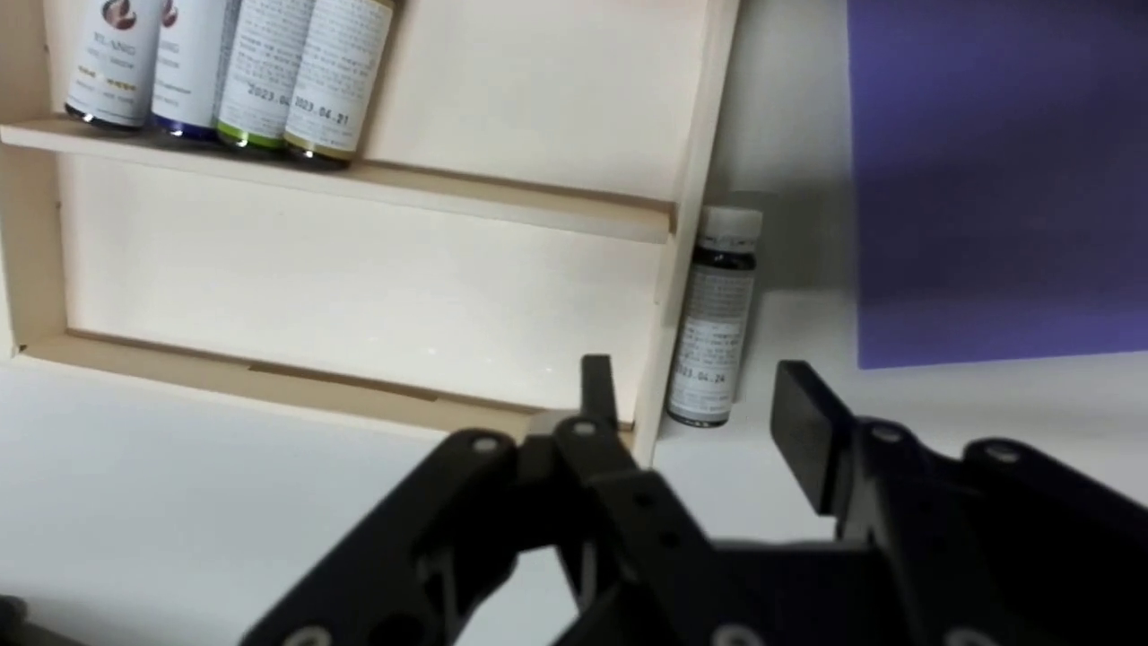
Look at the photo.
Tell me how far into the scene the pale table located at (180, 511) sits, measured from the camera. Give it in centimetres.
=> 29.5 centimetres.
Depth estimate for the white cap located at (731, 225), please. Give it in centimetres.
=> 22.0 centimetres.
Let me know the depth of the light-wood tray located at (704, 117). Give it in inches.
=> 8.2 inches.
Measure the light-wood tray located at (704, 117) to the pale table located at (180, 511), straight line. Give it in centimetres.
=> 27.8 centimetres.
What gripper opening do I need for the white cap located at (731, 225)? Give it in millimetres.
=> 21 millimetres.
